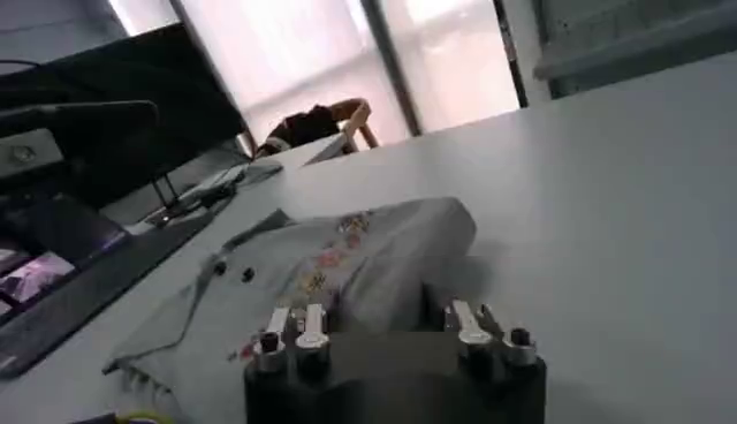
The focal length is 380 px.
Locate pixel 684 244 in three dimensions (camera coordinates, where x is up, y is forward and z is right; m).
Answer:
(-0.014, 0.203, 0.167)

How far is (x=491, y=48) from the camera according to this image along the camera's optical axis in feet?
5.00

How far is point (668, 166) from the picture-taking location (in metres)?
0.27

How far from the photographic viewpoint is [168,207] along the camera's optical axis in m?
1.05

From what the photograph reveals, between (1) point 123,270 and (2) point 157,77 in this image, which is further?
(2) point 157,77

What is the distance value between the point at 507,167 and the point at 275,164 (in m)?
0.60

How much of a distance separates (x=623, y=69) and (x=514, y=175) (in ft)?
3.59

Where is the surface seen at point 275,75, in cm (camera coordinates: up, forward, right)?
(82.2, 217.7, -55.7)

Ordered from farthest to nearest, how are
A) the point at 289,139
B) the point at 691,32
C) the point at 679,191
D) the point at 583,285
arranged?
the point at 289,139 > the point at 691,32 > the point at 679,191 > the point at 583,285

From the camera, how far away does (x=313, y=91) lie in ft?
6.94

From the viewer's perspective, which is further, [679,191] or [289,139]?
[289,139]

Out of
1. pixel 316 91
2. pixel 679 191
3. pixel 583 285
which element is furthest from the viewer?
pixel 316 91

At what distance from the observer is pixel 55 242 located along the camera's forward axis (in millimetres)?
727

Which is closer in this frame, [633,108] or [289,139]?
[633,108]

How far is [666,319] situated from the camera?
0.17 metres

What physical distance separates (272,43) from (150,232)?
160.3 centimetres

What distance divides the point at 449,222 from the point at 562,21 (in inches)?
48.73

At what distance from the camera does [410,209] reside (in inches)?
11.07

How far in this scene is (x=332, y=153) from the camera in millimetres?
884

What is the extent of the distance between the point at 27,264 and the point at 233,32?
6.142 ft

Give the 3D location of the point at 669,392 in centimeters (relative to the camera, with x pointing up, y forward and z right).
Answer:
(-6.6, 14.4, 11.3)

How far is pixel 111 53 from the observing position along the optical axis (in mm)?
887

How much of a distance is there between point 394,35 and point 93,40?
6.600ft
